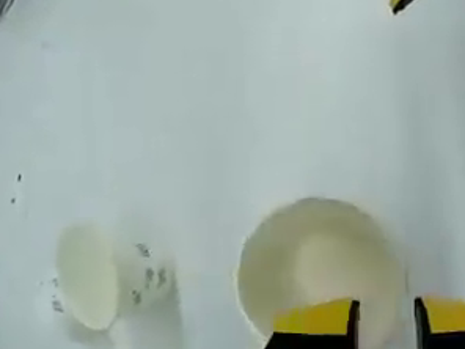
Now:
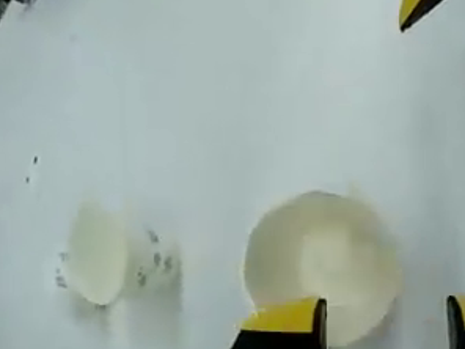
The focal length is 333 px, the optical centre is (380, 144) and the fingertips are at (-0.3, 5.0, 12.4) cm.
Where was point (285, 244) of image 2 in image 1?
[279, 253]
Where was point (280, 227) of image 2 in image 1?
[274, 236]
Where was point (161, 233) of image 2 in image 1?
[151, 247]
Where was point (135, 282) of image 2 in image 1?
[130, 300]
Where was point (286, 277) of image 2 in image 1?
[281, 287]
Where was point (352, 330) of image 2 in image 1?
[373, 334]
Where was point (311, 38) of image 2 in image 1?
[293, 29]
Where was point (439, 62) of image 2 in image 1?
[428, 45]
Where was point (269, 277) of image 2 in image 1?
[263, 287]
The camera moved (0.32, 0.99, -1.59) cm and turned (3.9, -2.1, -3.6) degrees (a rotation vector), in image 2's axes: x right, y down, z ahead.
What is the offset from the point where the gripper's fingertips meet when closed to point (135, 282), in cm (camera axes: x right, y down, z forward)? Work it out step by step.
Match in image 1: (130, 300)
Lens distortion: too large to triangulate
Depth ≈ 17.0 cm
Right of the camera ≈ -17.1 cm
Down from the camera ≈ 9.6 cm
Offset = (right, down, depth) − fingertips = (-17.1, 9.6, 17.0) − (-0.3, 5.0, 12.4) = (-16.8, 4.6, 4.6) cm
Between the fingers? no
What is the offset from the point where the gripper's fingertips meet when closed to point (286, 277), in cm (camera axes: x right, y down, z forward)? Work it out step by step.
Match in image 1: (281, 287)
Lens distortion: too large to triangulate
Depth ≈ 14.5 cm
Right of the camera ≈ -4.5 cm
Down from the camera ≈ 6.3 cm
Offset = (right, down, depth) − fingertips = (-4.5, 6.3, 14.5) − (-0.3, 5.0, 12.4) = (-4.2, 1.3, 2.1) cm
Between the fingers? no
